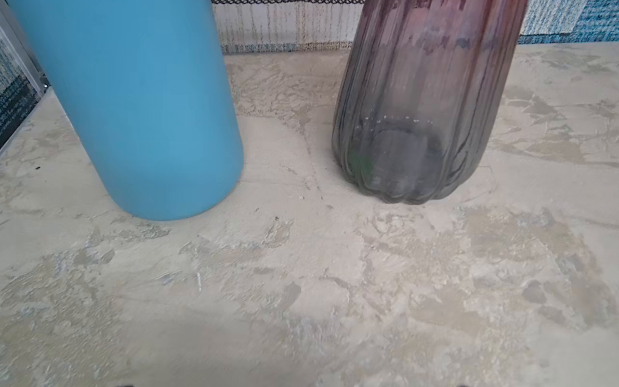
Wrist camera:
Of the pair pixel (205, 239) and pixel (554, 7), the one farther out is pixel (554, 7).
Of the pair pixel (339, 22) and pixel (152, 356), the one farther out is pixel (339, 22).
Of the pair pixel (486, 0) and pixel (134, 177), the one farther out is pixel (134, 177).
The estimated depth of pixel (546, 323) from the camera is 179 millimetres.
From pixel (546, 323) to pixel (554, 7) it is 382 millimetres.
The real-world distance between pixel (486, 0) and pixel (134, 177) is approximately 196 millimetres.
